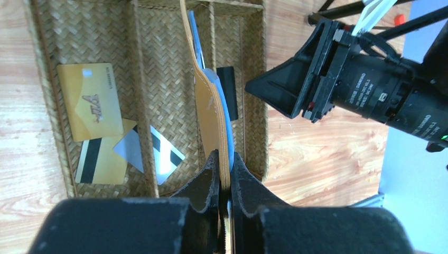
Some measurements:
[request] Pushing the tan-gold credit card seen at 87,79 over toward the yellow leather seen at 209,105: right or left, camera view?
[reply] right
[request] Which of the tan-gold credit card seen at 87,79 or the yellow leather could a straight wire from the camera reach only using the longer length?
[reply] the tan-gold credit card
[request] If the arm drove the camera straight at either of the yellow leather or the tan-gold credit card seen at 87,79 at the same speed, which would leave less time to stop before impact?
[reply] the yellow leather
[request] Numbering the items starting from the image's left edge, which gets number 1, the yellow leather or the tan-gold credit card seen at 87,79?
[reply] the tan-gold credit card
